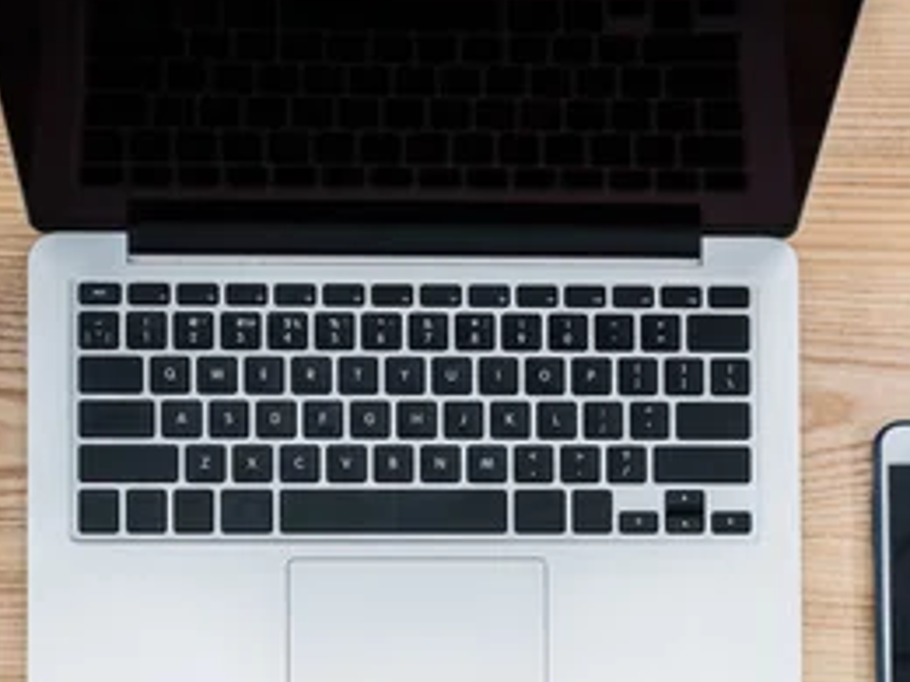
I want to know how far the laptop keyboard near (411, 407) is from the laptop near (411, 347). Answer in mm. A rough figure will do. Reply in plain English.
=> ~25 mm
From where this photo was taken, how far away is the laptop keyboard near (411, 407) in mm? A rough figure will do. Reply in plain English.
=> It's roughly 877 mm from the lens.
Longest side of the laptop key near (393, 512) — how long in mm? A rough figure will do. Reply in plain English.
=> My estimate is 90 mm.
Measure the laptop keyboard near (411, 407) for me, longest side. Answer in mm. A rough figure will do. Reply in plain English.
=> About 276 mm.
